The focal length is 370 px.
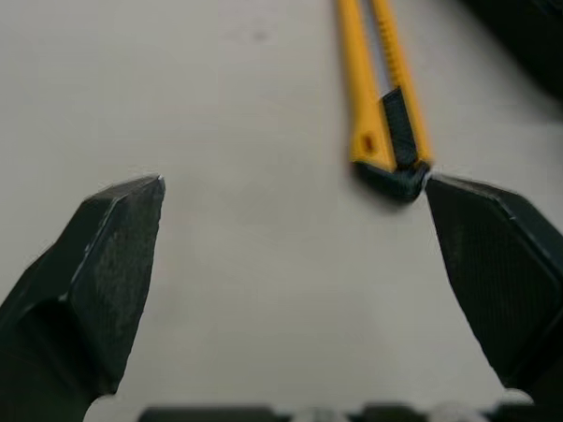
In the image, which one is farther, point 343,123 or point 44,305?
point 343,123

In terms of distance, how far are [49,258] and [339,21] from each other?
18.9 cm

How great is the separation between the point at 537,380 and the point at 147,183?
0.283 ft

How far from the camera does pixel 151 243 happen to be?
3.45 inches

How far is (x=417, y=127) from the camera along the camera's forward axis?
166mm

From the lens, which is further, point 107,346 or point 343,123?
point 343,123

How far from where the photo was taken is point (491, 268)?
69mm

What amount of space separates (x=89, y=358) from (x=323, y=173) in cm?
11.5

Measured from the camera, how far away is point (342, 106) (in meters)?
0.171

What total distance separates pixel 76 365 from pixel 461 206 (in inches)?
3.19

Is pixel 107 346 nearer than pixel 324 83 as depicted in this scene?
Yes

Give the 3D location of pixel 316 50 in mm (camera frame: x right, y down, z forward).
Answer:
(18, -83, 187)

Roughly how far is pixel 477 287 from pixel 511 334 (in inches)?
0.44

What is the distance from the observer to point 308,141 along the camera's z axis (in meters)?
0.162

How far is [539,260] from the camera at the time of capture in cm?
5.9

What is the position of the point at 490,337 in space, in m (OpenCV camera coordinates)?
(0.041, 0.025, 0.071)

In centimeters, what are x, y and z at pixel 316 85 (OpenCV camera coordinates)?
(1.7, -6.1, 17.6)

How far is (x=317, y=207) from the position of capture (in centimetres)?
14.8

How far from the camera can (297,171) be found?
0.155 m

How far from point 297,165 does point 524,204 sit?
9.8 cm

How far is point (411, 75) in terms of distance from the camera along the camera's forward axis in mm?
182
